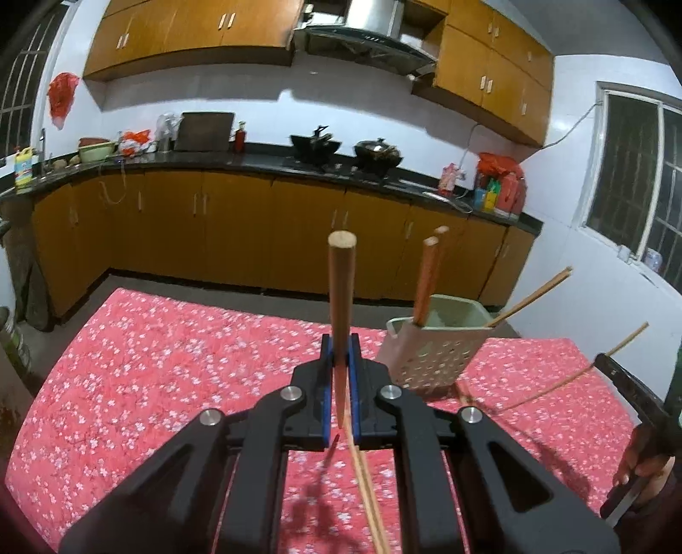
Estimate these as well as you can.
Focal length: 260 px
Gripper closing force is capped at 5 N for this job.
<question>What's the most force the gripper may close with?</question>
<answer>5 N</answer>
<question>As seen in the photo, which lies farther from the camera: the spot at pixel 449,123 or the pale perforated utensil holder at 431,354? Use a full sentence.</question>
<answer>For the spot at pixel 449,123 versus the pale perforated utensil holder at 431,354, the deeper object is the spot at pixel 449,123.</answer>
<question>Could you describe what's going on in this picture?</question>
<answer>A gripper holds a wooden stick upright over a table covered with a floral cloth, where a pale basket and more sticks sit. Behind it is a kitchen with brown cabinets, a dark countertop and a range hood. Another gripper, with a hand on it, is visible at the right edge.</answer>
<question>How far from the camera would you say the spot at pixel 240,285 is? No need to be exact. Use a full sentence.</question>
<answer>Measured from the camera, the spot at pixel 240,285 is 1.6 metres away.</answer>
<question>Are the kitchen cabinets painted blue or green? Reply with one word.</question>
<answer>Brown</answer>
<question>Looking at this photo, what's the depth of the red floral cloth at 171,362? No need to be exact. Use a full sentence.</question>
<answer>The distance from the camera to the red floral cloth at 171,362 comes out to 0.3 metres.</answer>
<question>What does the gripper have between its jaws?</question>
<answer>A wooden stick</answer>
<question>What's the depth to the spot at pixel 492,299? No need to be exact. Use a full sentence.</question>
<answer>The image puts the spot at pixel 492,299 at a depth of 1.8 metres.</answer>
